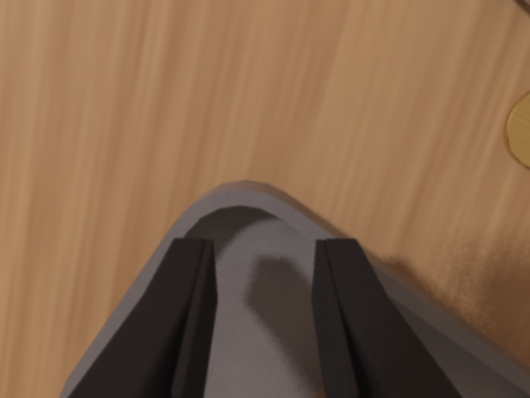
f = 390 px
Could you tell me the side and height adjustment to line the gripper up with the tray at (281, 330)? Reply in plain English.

6 millimeters to the right and 32 millimeters down in the tool frame.

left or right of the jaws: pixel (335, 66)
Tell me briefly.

Hmm, right.

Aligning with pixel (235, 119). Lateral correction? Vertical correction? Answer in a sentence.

Go 8 millimeters to the left and 24 millimeters up.

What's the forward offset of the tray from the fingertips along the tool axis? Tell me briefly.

About 12 millimeters.

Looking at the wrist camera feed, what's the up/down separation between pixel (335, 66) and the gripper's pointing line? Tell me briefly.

Just 38 millimeters up.

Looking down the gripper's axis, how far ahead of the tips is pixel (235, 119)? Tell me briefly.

Approx. 34 millimeters.

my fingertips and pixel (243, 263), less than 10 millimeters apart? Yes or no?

No

